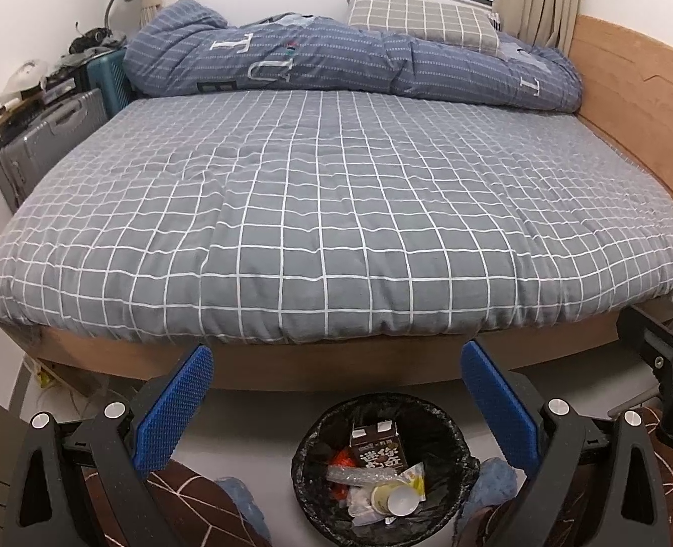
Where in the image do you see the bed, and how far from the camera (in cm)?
(338,213), 40.6 cm

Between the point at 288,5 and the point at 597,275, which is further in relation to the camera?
the point at 288,5

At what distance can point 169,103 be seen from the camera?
33.24 inches

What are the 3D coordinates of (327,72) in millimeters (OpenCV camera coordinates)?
(-28, -643, 841)

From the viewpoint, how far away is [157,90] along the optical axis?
2.863 ft

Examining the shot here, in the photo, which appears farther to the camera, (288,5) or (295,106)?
(288,5)

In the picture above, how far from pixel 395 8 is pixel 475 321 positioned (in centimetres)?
125.4

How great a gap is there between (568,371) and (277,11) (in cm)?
182.0

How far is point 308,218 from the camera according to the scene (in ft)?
1.291

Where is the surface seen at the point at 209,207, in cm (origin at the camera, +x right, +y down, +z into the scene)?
(-17.9, -9.2, 40.3)

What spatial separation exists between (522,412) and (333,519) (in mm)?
492

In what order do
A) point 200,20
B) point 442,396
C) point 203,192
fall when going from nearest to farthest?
point 203,192 < point 442,396 < point 200,20

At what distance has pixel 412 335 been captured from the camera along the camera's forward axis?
0.360 meters

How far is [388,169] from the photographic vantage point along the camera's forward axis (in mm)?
501

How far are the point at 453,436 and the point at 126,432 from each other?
0.515m

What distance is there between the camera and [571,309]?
1.180ft

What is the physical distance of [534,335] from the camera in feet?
1.404

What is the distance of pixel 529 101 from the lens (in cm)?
92.8
